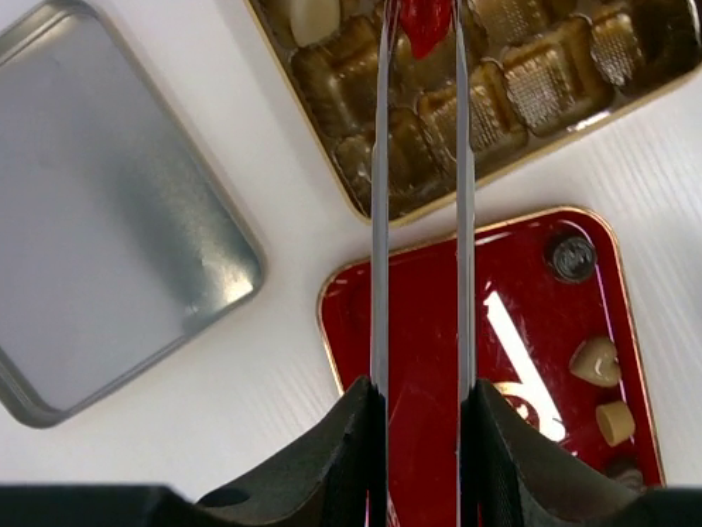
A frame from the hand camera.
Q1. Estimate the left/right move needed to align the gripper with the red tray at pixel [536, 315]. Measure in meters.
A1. It comes to 0.062 m right.

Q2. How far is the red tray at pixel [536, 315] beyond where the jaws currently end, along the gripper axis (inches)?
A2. About 5.0 in along the axis.

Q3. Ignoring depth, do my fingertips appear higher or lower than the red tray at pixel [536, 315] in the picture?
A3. The fingertips are lower in the picture.

